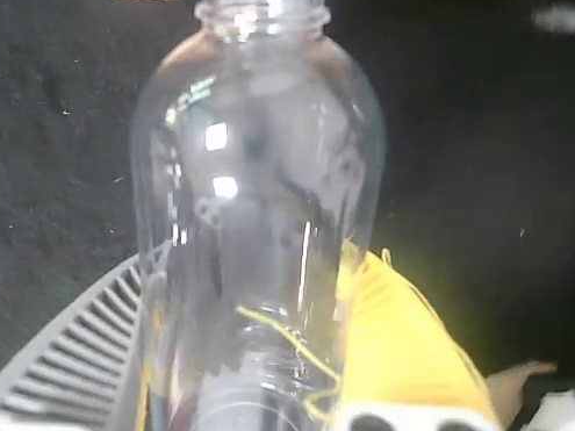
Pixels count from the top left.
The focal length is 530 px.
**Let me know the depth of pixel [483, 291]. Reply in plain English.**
Relative to the camera, pixel [483, 291] sits at a depth of 0.191m.

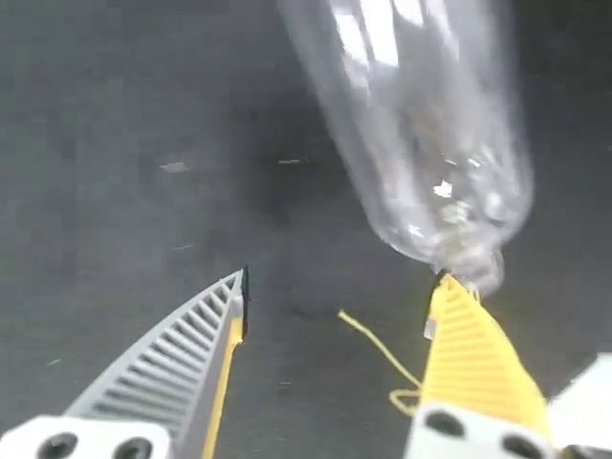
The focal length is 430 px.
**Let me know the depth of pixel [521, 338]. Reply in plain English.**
Relative to the camera, pixel [521, 338] sits at a depth of 0.164m.

